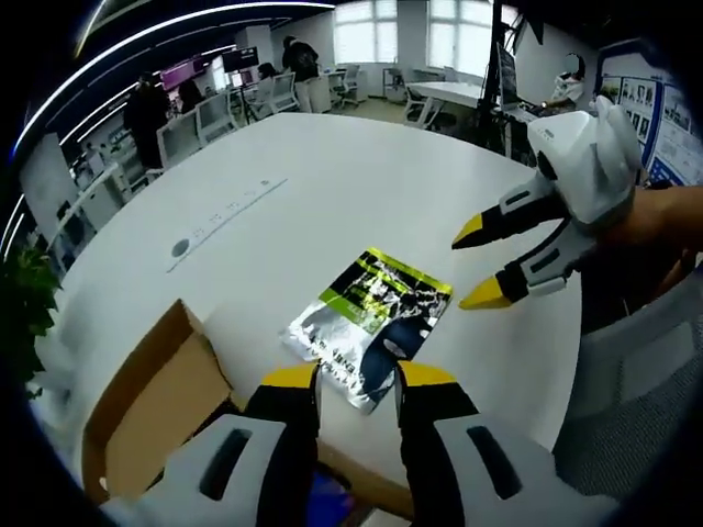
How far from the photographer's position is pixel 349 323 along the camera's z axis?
230 millimetres

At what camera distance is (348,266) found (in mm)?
283

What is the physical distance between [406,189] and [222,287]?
33.2cm

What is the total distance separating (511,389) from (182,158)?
2.23 m

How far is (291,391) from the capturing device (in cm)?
7.7

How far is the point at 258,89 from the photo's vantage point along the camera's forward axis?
2.23 meters

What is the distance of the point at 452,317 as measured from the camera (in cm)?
23.3

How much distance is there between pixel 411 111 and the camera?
1.90 meters

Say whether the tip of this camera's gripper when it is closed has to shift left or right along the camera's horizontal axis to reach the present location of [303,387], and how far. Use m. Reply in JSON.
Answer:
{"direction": "left", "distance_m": 0.020}

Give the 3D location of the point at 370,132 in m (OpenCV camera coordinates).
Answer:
(0.032, -0.371, 0.597)

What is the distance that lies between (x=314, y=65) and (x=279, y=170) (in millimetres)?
3294

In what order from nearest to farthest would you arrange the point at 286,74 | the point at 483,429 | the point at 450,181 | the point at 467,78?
the point at 483,429
the point at 450,181
the point at 286,74
the point at 467,78

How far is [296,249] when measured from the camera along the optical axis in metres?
0.30

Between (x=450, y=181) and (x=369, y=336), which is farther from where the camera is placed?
(x=450, y=181)

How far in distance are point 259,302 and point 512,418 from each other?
1.001 ft

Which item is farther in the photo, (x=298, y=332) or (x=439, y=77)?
(x=439, y=77)

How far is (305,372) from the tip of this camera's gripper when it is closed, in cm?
3.9

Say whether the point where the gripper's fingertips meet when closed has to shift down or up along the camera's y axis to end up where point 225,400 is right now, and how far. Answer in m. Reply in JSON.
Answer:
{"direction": "down", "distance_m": 0.033}

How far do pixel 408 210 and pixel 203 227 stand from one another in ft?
1.18

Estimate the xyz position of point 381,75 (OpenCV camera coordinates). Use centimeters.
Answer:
(44.8, -379.1, 360.4)

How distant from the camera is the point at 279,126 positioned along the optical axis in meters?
0.71

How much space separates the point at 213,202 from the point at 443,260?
0.44 meters

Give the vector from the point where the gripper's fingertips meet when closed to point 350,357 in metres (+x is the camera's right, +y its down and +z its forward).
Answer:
(-0.006, 0.041, 0.083)

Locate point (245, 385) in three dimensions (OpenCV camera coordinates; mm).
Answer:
(-114, 125, 188)

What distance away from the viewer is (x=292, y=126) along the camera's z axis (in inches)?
27.17

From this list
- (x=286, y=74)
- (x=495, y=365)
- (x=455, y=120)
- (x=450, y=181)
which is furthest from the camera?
(x=286, y=74)
